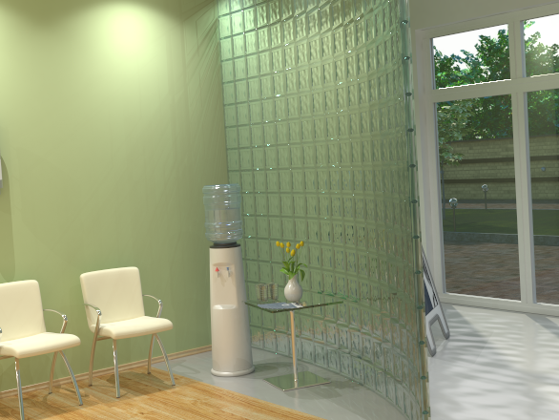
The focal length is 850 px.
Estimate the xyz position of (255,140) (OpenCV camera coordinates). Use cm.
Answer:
(-21, -60, 736)

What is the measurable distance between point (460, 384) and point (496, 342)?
1.35 metres

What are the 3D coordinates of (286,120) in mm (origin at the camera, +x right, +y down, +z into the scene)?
(59, -731, 6918)

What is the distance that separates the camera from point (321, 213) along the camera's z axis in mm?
6566

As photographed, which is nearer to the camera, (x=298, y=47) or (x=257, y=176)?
(x=298, y=47)

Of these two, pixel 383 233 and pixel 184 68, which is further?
pixel 184 68

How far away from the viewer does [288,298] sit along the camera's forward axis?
6.33m

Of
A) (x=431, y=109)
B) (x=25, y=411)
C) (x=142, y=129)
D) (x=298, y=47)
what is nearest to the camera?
(x=25, y=411)

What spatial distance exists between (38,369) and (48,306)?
49 centimetres

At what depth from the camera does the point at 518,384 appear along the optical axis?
5.96 meters

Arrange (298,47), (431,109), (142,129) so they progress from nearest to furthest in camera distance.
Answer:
(298,47)
(142,129)
(431,109)

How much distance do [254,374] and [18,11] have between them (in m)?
3.36

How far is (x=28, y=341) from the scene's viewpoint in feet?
20.0

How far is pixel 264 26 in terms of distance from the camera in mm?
7083

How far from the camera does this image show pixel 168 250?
7.38m

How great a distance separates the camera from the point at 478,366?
257 inches

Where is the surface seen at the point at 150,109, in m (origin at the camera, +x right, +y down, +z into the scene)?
(-1.11, -0.86, 7.25)

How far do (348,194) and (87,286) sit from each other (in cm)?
220

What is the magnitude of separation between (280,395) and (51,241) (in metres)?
2.21

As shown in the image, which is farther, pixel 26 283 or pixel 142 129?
pixel 142 129

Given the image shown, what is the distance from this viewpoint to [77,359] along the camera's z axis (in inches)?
270

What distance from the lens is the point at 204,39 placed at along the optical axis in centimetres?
759

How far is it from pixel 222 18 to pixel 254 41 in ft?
1.75
